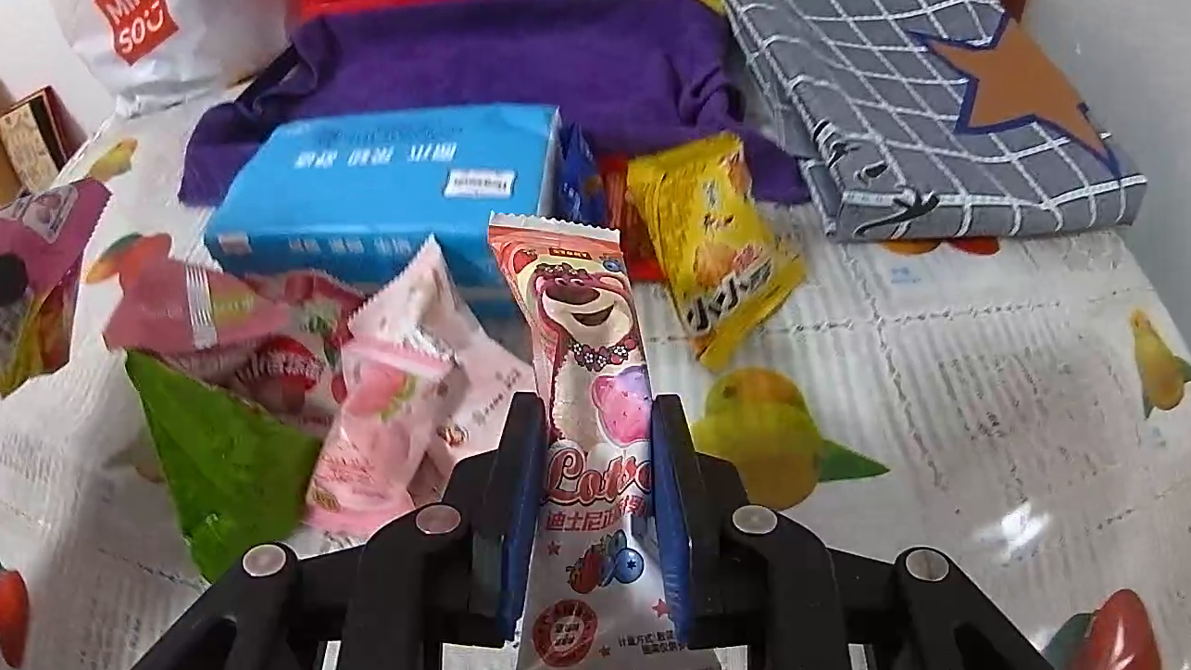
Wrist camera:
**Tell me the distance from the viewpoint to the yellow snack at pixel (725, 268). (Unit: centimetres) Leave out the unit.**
20.7

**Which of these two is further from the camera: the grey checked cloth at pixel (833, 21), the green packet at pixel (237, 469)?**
grey checked cloth

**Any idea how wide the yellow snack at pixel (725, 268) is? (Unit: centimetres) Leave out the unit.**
4.4

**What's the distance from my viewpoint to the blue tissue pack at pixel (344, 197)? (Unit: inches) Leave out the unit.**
8.4

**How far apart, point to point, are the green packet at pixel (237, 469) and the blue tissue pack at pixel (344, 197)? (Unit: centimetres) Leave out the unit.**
11.4

